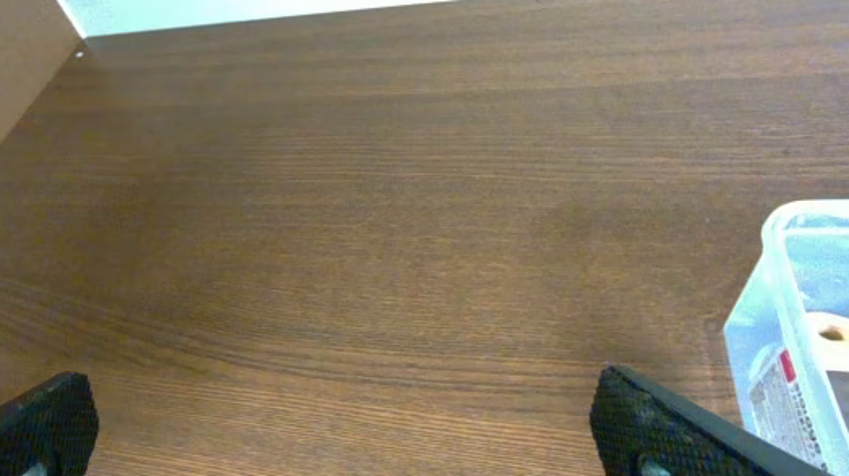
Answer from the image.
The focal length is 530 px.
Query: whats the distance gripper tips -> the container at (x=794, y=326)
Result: about 20.1 centimeters
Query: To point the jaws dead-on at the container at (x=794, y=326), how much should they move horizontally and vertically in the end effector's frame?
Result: 17.1 centimeters to the right, 5.5 centimeters down
